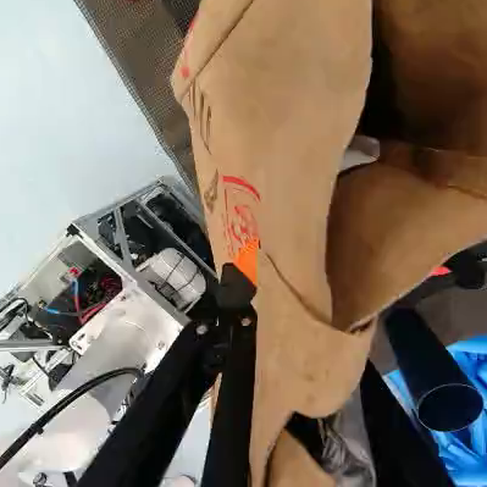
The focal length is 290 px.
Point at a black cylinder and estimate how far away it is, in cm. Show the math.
Location: (446, 398)
Edges: (407, 385), (450, 353)
Size in the image = sqrt((450 - 407)^2 + (385 - 353)^2) = 54 px
True size ≈ 7.8 cm
Depth = focal length * true size / size in the image = 290 * 7.8 / 54 = 41.9 cm
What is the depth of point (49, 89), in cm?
106.5
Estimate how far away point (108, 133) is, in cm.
110.1
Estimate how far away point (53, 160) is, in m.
1.142
